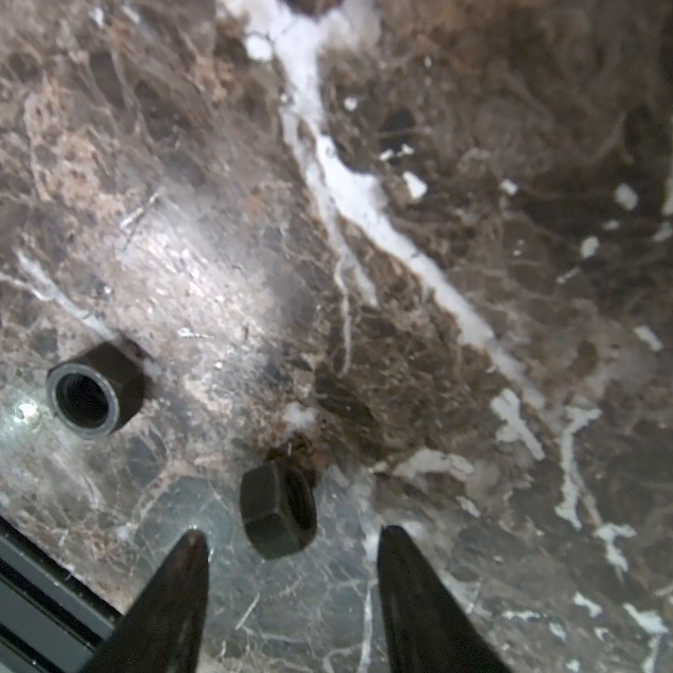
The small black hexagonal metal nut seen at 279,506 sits 14 millimeters from the gripper's fingertips.
